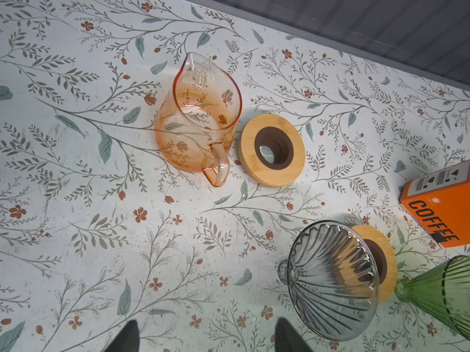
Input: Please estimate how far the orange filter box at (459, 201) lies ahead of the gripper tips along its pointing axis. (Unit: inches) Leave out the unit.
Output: 9
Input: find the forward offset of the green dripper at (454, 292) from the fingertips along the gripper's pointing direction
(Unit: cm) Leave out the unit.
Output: 16
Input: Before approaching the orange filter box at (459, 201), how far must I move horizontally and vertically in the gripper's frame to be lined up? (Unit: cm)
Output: right 37 / down 6
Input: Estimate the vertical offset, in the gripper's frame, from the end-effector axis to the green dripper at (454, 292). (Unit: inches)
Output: down 6
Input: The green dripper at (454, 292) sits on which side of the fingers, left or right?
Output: right
